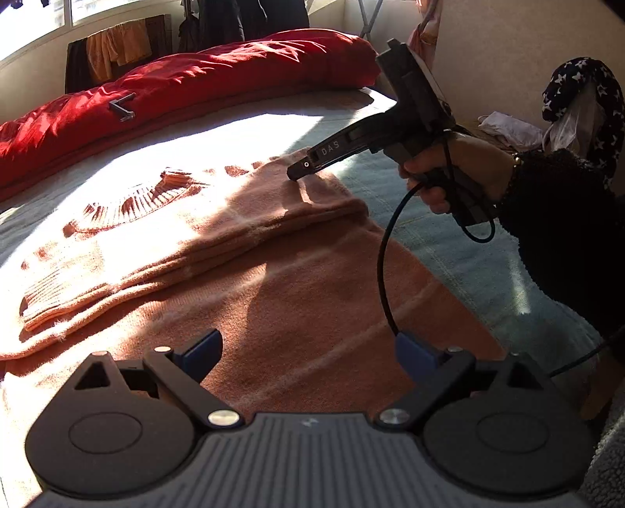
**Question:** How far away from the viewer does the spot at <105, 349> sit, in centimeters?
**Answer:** 19.3

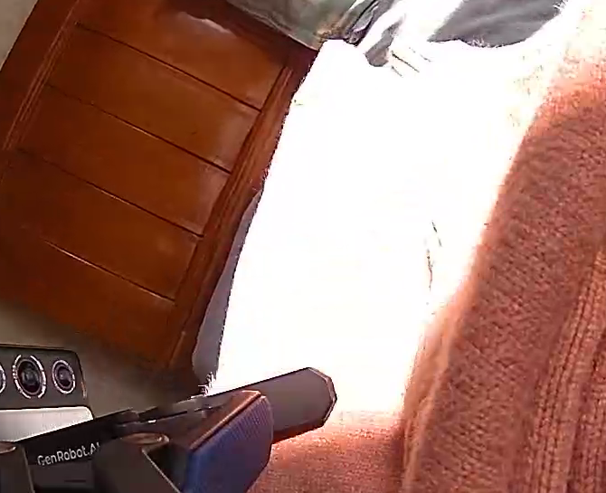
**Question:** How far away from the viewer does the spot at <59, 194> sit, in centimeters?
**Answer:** 116.6

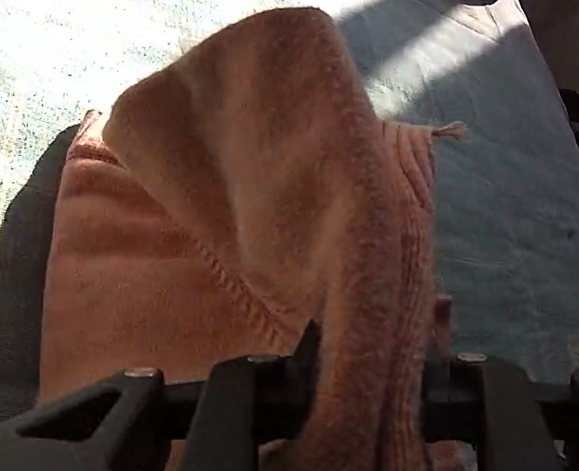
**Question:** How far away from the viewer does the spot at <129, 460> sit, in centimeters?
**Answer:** 7.5

